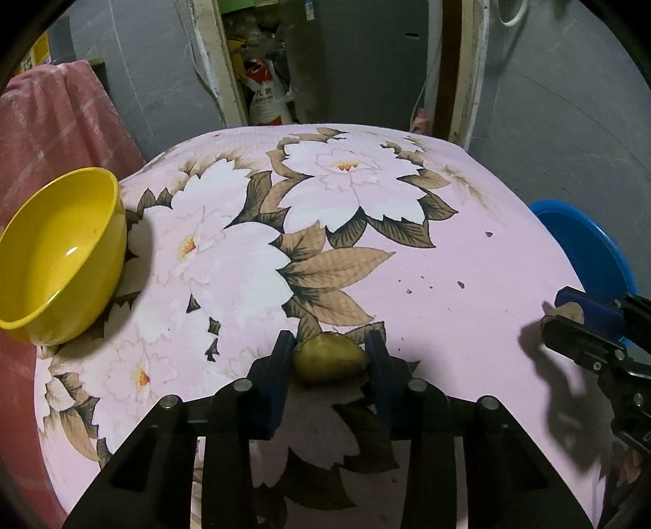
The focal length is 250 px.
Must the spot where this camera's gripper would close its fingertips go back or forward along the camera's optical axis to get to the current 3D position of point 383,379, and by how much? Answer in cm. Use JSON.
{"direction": "back", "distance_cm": 4.5}

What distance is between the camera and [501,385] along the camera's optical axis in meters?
0.099

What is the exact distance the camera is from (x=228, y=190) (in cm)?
16.0

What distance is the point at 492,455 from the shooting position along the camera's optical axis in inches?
1.75

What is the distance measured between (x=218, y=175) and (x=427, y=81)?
3.681ft

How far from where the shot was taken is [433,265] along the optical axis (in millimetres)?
142

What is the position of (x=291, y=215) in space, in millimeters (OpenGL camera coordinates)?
(-22, 36, -153)

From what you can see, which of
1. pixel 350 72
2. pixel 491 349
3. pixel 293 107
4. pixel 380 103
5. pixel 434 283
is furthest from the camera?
pixel 293 107

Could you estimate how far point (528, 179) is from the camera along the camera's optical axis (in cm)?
59.0

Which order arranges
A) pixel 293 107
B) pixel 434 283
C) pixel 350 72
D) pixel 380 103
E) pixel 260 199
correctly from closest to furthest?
pixel 434 283 < pixel 260 199 < pixel 350 72 < pixel 380 103 < pixel 293 107

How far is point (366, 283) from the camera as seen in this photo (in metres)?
0.139

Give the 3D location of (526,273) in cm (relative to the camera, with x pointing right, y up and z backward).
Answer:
(13.9, 0.1, -13.3)

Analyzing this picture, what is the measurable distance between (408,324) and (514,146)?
2.884ft

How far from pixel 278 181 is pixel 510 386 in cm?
19.2

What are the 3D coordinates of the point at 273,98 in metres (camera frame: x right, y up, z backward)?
(-0.301, 0.990, -1.132)

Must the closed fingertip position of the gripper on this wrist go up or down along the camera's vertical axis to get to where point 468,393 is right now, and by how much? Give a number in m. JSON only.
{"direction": "down", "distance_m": 0.025}

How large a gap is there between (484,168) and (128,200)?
0.362m

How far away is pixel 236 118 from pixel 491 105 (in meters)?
0.816

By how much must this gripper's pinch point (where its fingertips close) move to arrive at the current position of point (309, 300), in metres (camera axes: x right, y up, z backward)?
(-0.009, 0.020, -0.005)

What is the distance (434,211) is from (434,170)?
0.046 metres

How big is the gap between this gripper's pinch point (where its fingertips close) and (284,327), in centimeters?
2.3

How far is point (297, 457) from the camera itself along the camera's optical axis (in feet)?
0.286

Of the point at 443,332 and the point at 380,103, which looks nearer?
the point at 443,332

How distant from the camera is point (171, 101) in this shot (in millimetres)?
354

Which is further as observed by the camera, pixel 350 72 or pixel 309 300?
pixel 350 72

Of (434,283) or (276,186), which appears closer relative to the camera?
(434,283)

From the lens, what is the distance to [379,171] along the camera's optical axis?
167 millimetres
